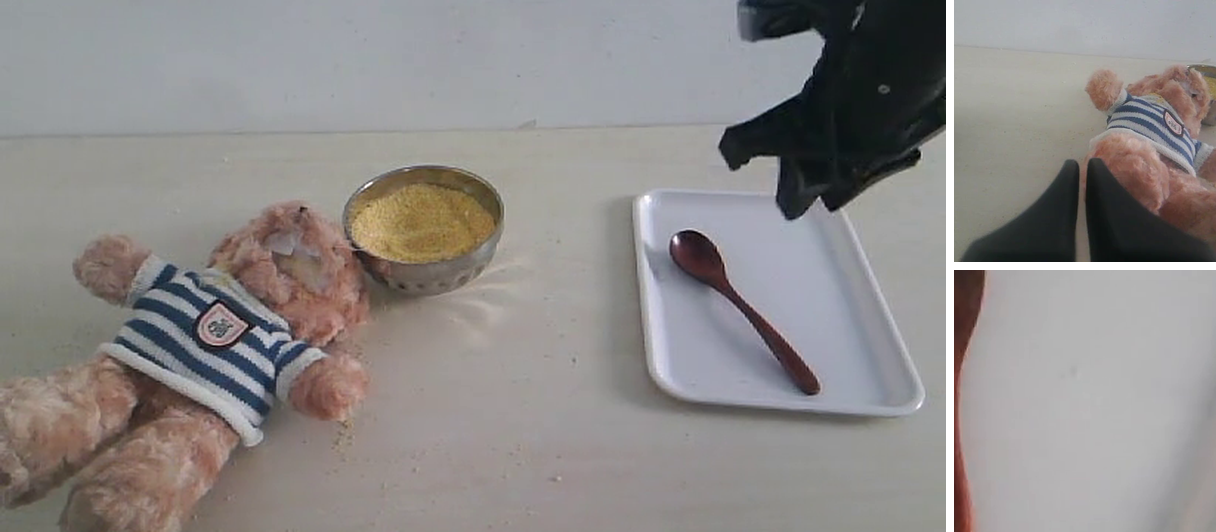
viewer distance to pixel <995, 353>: 9.8 inches
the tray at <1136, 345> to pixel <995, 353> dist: 2.2 inches
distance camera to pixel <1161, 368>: 10.3 inches
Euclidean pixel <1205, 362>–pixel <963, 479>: 4.3 inches
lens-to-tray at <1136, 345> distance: 10.2 inches
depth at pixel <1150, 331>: 10.2 inches
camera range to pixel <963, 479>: 9.5 inches
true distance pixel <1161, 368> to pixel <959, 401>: 3.3 inches
